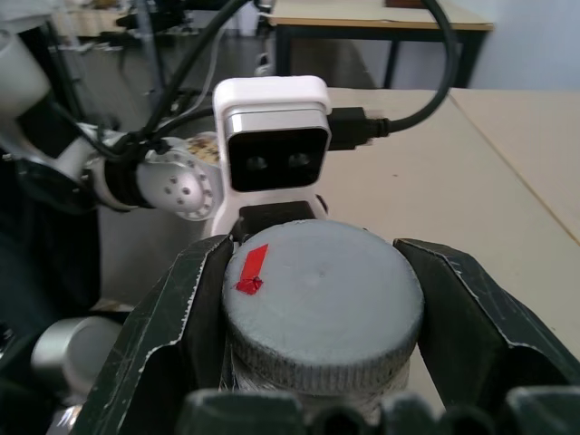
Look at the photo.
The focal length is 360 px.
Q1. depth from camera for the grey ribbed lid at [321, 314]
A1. 7.5 centimeters.

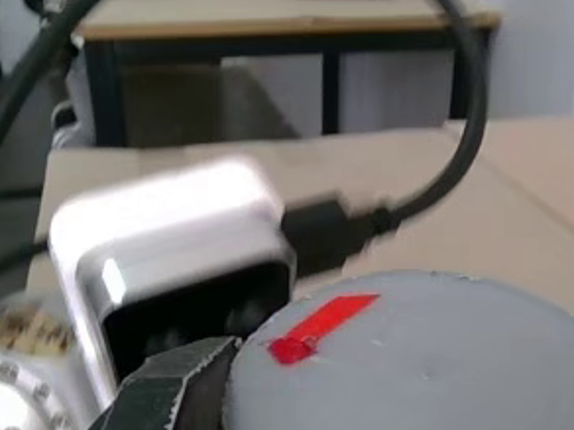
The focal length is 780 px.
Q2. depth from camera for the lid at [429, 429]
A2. 8.3 centimeters.

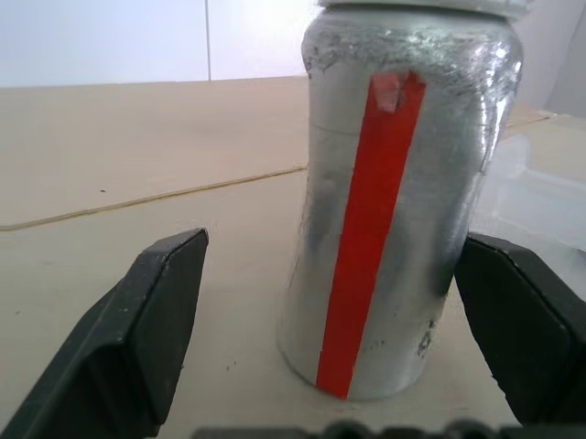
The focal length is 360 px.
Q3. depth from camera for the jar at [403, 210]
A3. 7.8 centimeters.

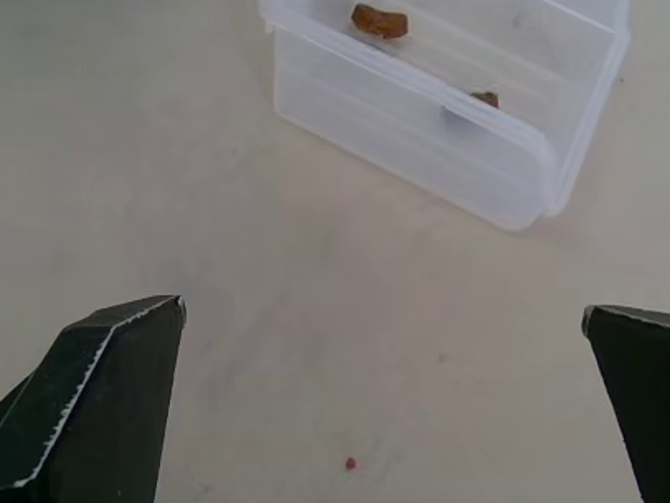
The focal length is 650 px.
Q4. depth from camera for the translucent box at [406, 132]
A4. 22.2 centimeters.

